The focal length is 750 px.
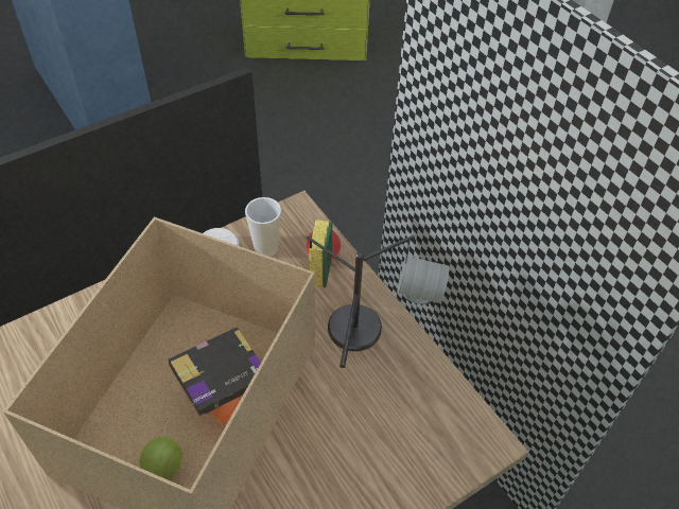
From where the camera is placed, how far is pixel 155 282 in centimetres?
136.0

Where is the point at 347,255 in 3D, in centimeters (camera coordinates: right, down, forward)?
(1.6, 0.1, 152.7)

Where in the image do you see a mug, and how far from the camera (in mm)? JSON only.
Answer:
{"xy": [422, 280], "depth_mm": 1300}

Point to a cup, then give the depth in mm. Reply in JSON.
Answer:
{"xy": [264, 231], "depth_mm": 1446}

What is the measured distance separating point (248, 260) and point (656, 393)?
147.8cm

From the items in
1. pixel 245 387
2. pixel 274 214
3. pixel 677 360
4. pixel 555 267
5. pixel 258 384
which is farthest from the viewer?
pixel 677 360

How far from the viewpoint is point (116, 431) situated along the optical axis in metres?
1.269

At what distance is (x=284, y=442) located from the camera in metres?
1.266

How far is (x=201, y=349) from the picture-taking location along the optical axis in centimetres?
126.7

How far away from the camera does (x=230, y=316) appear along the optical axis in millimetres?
1422

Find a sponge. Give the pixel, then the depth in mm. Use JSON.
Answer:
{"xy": [320, 255], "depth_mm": 1340}

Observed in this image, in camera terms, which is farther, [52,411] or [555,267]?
[555,267]

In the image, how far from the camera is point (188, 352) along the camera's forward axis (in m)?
1.260

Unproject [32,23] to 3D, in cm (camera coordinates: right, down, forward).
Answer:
(-108.1, -81.2, 264.4)

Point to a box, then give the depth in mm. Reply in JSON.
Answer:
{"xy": [215, 370], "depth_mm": 1244}

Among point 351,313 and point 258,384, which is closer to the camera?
point 258,384

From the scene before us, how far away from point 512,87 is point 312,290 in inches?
19.12

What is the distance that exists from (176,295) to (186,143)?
395 millimetres

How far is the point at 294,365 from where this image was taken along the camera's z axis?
50.74 inches

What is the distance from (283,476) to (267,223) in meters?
0.469

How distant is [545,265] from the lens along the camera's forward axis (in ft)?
4.648
